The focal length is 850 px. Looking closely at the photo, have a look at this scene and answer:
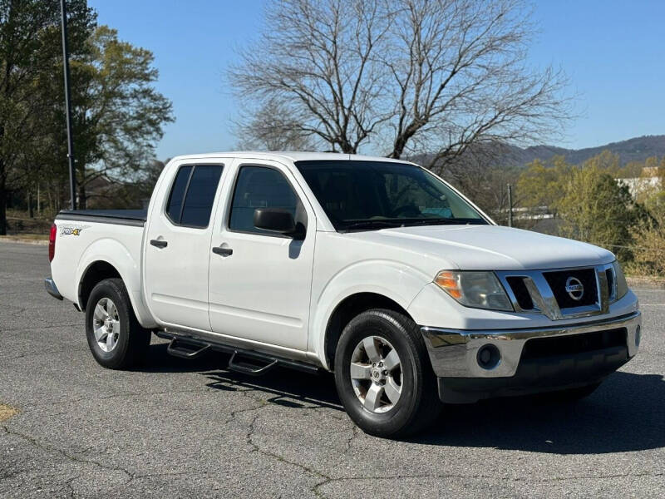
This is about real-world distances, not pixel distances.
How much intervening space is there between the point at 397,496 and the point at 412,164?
3.50 m

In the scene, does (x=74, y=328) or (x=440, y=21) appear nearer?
(x=74, y=328)

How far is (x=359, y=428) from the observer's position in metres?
5.57

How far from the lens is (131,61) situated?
56812 mm

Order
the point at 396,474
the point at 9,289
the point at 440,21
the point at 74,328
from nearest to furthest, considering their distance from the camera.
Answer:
the point at 396,474 < the point at 74,328 < the point at 9,289 < the point at 440,21

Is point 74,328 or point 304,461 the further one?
point 74,328

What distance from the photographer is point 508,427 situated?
5652 millimetres

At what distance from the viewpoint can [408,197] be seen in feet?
21.4

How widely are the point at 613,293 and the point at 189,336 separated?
3305mm

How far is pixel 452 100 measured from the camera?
27969mm

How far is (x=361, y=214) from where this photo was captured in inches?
241

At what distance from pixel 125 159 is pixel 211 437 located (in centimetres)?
5274

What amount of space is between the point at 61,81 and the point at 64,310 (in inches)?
1224

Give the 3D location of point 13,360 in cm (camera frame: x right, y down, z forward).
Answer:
(-300, 104, 801)

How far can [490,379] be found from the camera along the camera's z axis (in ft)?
16.2

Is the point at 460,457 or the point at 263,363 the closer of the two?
the point at 460,457

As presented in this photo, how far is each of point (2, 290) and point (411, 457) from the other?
1073 cm

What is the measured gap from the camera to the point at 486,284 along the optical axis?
5.00m

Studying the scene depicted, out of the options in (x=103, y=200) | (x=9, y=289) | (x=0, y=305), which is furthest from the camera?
(x=103, y=200)

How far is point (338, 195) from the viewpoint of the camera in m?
6.20

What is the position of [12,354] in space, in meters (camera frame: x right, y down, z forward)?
(-3.12, 1.02, 8.29)

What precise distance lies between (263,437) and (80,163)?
38505 mm

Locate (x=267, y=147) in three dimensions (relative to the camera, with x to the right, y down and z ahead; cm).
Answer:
(-230, -359, 3003)
